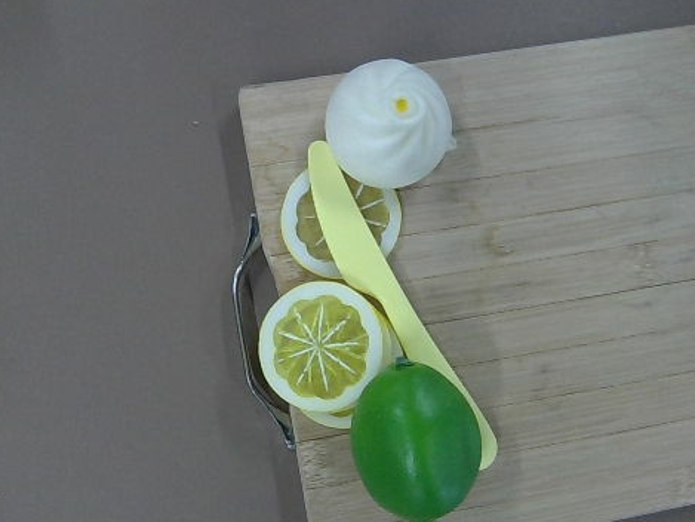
Are the camera and the surface at (469, 177) more than 80 centimeters apart? Return a boolean.
False
Distance between the surface at (679, 123) and the surface at (469, 177) please
Answer in centimeters. A rough figure will do.
That's roughly 11 centimeters.
Work out how far the surface at (679, 123) is from the camera's viewpoint. Answer in centimeters. A rough figure will do.
I'd say 36 centimeters.
Guess how far the surface at (209, 203) is from the lens. Answer in centimeters. A rough figure will do.
Roughly 34 centimeters.
